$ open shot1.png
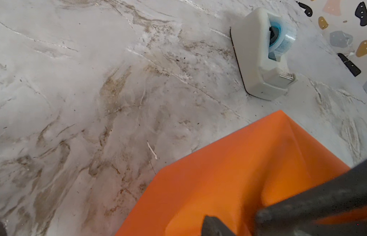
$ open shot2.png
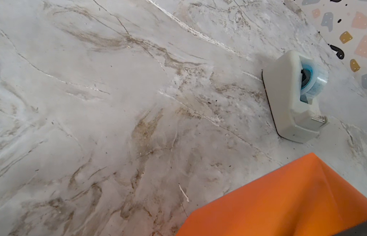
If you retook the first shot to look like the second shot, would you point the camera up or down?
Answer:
up
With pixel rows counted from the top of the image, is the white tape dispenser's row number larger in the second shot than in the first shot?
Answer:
yes
